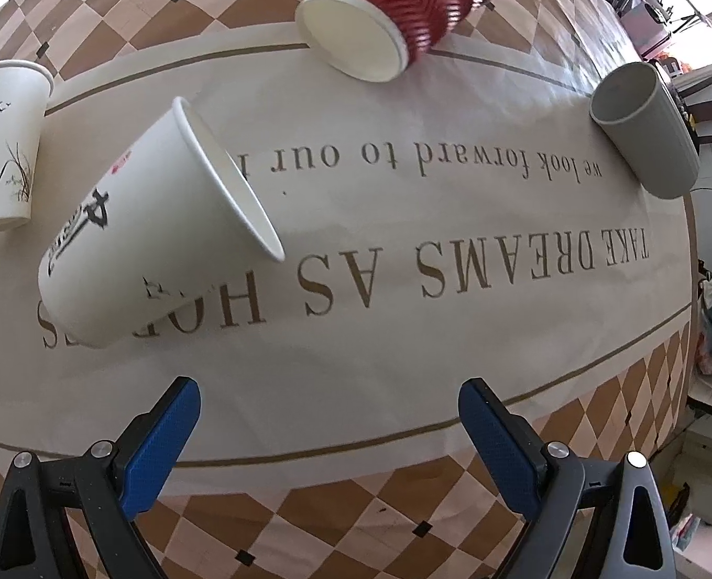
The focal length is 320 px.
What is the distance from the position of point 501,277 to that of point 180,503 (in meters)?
0.232

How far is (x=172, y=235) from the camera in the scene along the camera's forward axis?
80mm

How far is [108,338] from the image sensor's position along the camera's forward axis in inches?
3.88

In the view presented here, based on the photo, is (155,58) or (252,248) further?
(155,58)

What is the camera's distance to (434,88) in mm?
161

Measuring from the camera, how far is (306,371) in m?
0.152

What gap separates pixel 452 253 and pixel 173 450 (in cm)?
15.5

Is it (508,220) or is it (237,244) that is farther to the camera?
(508,220)

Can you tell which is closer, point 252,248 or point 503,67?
point 252,248

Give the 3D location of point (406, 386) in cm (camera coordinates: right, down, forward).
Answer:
(2.7, 5.1, 16.3)

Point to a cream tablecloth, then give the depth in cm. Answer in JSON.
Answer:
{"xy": [436, 352], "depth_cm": 16.6}

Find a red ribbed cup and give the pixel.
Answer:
[400,7]

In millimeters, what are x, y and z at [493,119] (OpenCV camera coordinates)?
(89, -106, 170)

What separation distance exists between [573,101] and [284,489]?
34.9cm

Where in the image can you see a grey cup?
(645,128)

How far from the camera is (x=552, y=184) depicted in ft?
0.595

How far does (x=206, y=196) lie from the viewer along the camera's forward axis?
0.250 ft

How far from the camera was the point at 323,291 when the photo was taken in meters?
0.152

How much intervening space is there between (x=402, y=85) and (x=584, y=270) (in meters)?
0.175

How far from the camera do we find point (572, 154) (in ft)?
0.612
